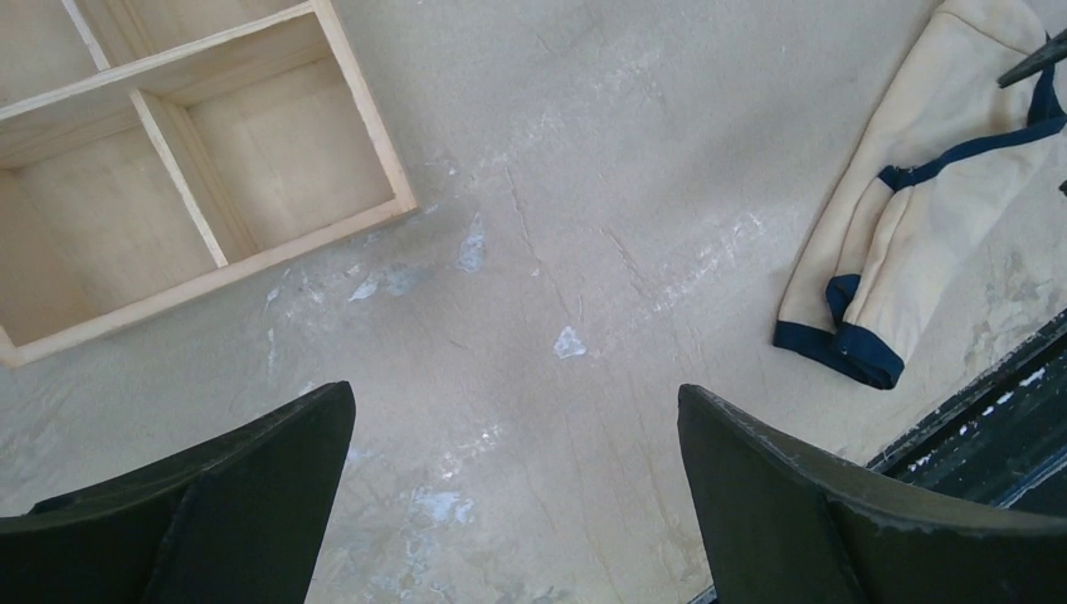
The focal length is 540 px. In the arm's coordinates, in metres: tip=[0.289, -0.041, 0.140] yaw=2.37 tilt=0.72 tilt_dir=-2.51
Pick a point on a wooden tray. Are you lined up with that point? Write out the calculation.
Wooden tray: pixel (198, 162)
Spot straight below the gripper: (487, 319)
Error right in the image: about -0.122 m
Error up in the image: about 0.072 m
Image right, in the arm's axes = (cos(yaw), sin(yaw)) = (cos(2.37), sin(2.37)) = (-0.717, 0.697)
Image up, in the arm's axes = (-sin(yaw), cos(yaw)) = (-0.697, -0.717)
Move = error right * image right + error up * image up = -0.122 * (-0.717, 0.697) + 0.072 * (-0.697, -0.717) = (0.037, -0.137) m
New position = tip + move = (0.289, -0.041) + (0.037, -0.137) = (0.326, -0.178) m
Length of the move = sqrt(0.037^2 + (-0.137)^2) = 0.142 m
Lined up (within 0.02 m)? 0.142 >= 0.02, so no
